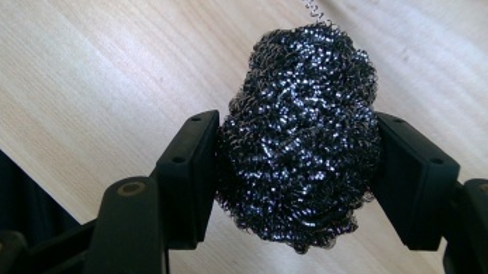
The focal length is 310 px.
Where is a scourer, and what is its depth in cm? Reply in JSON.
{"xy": [298, 151], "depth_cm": 7.7}
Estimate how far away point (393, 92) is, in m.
0.179
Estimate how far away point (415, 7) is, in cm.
17.4
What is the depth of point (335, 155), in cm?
7.7
